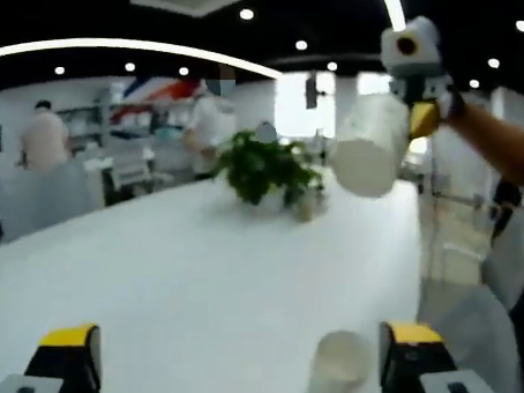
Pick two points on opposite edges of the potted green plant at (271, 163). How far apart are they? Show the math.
True size ≈ 19.8 cm
Endpoints: (264, 197), (277, 141)
Size in pixels = √((277 − 264)² + (197 − 141)²) = 57 px
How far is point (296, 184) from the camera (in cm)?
84.1
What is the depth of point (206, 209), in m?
0.979
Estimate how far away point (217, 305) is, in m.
0.460
